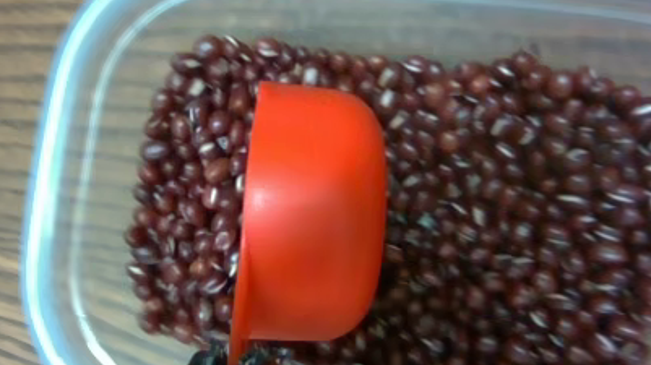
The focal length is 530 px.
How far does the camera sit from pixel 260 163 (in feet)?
0.338

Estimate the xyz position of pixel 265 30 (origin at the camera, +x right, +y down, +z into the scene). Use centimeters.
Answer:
(-2.2, -5.4, 18.5)

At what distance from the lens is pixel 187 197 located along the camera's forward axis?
0.145m

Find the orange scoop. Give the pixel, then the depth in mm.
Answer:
[310, 216], 103 mm

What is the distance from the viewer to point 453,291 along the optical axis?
0.145 metres

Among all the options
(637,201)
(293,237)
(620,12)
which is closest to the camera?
(293,237)

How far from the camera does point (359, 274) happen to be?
0.357ft

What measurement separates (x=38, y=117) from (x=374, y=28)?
0.129 m

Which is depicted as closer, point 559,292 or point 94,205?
point 559,292

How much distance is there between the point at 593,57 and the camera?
0.587 feet

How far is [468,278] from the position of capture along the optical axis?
14.5 cm

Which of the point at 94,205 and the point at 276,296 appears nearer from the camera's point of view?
the point at 276,296

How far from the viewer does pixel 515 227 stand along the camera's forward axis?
5.62 inches

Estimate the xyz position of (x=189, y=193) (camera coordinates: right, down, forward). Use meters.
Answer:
(-0.038, 0.003, 0.145)

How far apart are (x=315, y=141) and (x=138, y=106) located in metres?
0.105

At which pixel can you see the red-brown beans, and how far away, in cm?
(512, 224), 14.3 cm

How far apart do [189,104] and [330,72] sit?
0.134 ft

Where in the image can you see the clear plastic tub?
(83, 78)

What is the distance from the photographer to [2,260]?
0.186 meters
